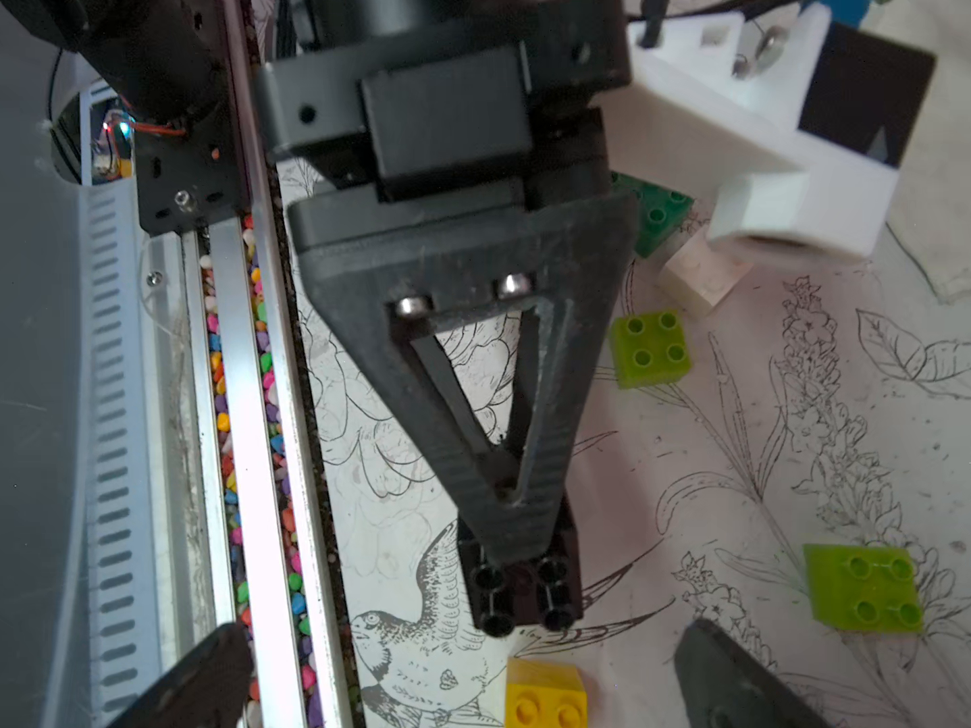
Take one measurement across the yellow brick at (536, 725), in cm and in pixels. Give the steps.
Actual size ≈ 3.2 cm
Opposite edges: (504, 725), (588, 727)
Apparent size = sqrt((588 - 504)^2 + (727 - 725)^2) = 84 px
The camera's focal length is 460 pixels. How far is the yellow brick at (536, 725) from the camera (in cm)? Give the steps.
Depth = focal length * actual size / apparent size = 460 * 3.2 / 84 = 17.5 cm
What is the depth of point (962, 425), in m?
0.221
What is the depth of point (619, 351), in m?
0.232
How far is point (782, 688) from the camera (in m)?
0.073
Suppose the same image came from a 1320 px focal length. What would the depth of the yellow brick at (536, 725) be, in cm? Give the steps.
Depth = focal length * actual size / apparent size = 1320 * 3.2 / 84 = 50.3 cm
